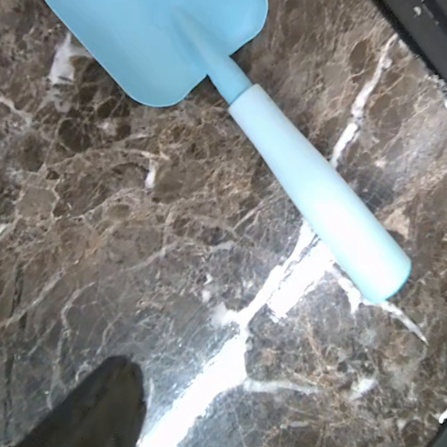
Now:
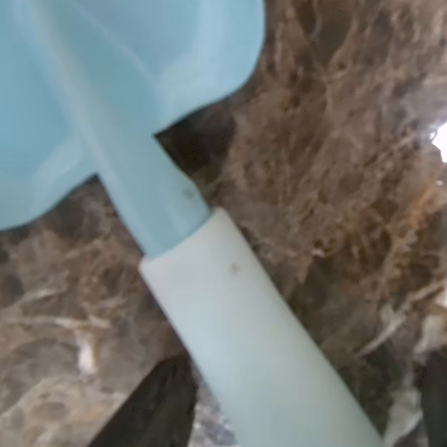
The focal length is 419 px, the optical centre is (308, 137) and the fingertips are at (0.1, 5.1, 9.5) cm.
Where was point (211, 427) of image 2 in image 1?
[206, 231]
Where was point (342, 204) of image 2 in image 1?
[290, 110]
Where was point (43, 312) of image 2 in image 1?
[136, 146]
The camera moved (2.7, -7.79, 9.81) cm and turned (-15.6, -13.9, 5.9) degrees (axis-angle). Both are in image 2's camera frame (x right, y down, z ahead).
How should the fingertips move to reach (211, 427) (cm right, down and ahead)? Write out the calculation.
In image 1: (206, 231)
Lens distortion: small
Corrected for the turn = (206, 231) rotated by (15.6, 13.9, -5.9) degrees = (315, 118)
Shift in y = 118 - 427 = -309 px
Pixels from centre = 118 - 137 = -19 px
Depth = (focal length · move down - pixels from centre · move ahead) / shift = (419 · (-7.79) - (-19) · 9.81) / (-309) = (-3264.01 - (-186.39)) / (-309) = -3077.62 / (-309) = 10.0 cm
Right of the camera ≈ -2.3 cm
Down from the camera ≈ 6.4 cm
Offset = (right, down, depth) - fingertips = (-2.3, 6.4, 10.0) - (0.1, 5.1, 9.5) = (-2.4, 1.3, 0.5) cm
Between the fingers? maybe
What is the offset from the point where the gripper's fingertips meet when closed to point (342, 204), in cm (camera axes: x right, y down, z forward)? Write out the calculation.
In image 1: (290, 110)
Lens distortion: small
Corrected for the turn = (290, 110) rotated by (15.6, 13.9, -5.9) degrees = (386, -15)
Shift in y = -15 - 204 = -219 px
Pixels from centre = -15 - 137 = -152 px
Depth = (focal length · move down - pixels from centre · move ahead) / shift = (419 · (-7.79) - (-152) · 9.81) / (-219) = (-3264.01 - (-1491.12)) / (-219) = -1772.89 / (-219) = 8.1 cm
Right of the camera = (x - centre x) · depth / focal length = (342 - 308) · 8.1 / 419 = 0.7 cm
Down from the camera = (y - centre y) · depth / focal length = (204 - 137) · 8.1 / 419 = 1.3 cm
Offset = (right, down, depth) - fingertips = (0.7, 1.3, 8.1) - (0.1, 5.1, 9.5) = (0.6, -3.8, -1.4) cm
Between the fingers? no
